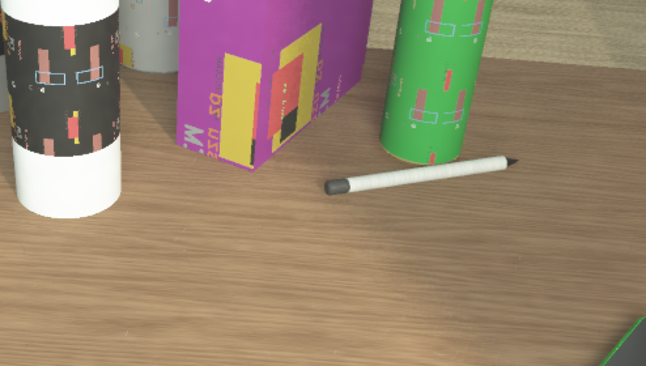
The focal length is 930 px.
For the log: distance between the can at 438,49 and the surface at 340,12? 9.1cm.
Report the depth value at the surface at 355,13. 63.9cm.
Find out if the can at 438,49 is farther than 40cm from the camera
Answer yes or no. Yes.
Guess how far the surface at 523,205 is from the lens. 57.2cm.
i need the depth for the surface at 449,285 49.8cm.
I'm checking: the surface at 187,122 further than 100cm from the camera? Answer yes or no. No.
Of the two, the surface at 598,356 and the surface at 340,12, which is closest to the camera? The surface at 598,356.
